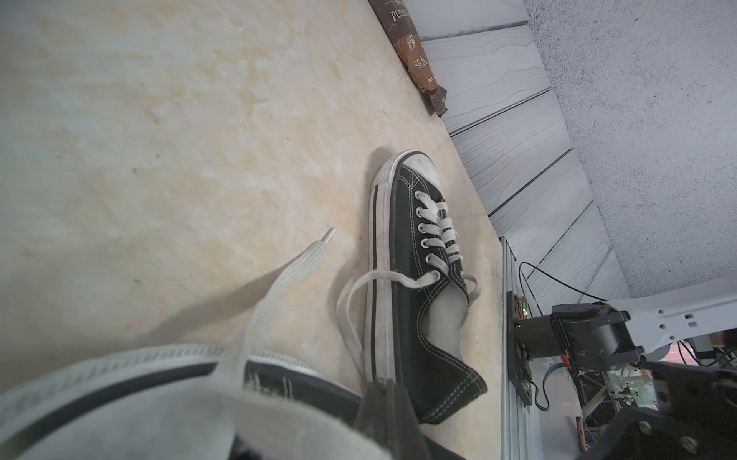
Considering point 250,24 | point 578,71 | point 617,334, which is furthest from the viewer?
point 578,71

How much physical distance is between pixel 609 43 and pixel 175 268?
0.72 meters

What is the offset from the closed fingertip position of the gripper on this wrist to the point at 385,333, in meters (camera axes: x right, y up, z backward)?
(0.006, -0.006, -0.076)

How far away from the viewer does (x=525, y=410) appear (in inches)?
15.06

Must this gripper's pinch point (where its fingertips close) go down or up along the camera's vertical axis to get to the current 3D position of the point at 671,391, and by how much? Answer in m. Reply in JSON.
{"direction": "down", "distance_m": 0.036}

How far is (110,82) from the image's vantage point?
0.365 feet

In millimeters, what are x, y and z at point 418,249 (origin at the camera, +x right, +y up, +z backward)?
(37, -5, -227)

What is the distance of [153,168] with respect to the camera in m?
0.11

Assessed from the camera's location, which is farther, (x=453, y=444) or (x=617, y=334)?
(x=617, y=334)

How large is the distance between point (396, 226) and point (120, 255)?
0.16 meters

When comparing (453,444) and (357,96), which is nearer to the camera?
(453,444)

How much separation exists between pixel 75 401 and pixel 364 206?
0.628ft

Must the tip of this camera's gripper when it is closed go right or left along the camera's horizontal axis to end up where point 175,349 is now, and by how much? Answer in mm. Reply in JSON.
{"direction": "left", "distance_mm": 75}

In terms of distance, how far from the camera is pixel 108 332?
0.289 feet

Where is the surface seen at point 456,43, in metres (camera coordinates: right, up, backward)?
(0.171, 0.403, -0.554)

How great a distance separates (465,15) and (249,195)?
2.026 ft

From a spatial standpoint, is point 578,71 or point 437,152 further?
point 578,71

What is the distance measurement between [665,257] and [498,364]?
0.55 meters

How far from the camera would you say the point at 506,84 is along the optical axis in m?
0.56

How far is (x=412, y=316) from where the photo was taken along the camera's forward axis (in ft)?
0.63

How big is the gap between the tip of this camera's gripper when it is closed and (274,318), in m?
0.07

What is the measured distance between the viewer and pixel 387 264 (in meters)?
0.20

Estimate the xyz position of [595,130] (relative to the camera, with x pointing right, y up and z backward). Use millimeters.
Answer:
(452, 221, -535)

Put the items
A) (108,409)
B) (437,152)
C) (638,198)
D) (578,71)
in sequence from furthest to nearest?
1. (638,198)
2. (578,71)
3. (437,152)
4. (108,409)

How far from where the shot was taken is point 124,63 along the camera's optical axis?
0.12 meters

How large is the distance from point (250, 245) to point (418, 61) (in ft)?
1.62

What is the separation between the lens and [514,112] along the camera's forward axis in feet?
1.88
